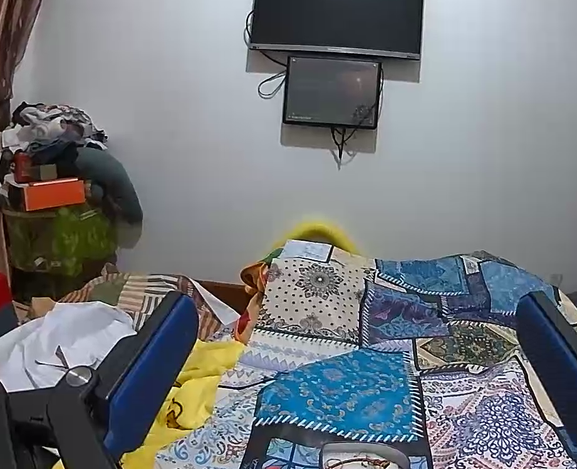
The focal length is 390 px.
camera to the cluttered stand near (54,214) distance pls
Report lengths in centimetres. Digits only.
138.2
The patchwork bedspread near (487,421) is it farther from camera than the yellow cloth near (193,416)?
nope
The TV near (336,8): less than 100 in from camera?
yep
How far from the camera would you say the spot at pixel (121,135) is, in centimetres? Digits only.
175.4
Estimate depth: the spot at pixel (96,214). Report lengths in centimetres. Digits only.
163.8
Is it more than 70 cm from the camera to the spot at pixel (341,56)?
yep
